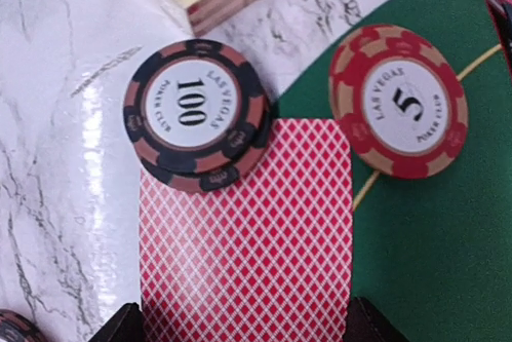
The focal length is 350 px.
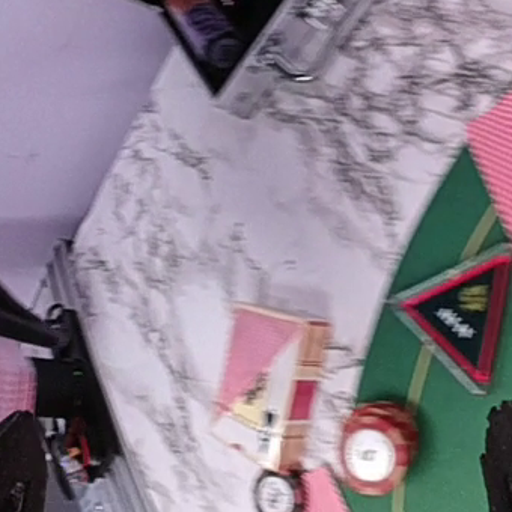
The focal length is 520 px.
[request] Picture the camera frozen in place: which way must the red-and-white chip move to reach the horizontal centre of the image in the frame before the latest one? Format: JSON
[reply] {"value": "left"}
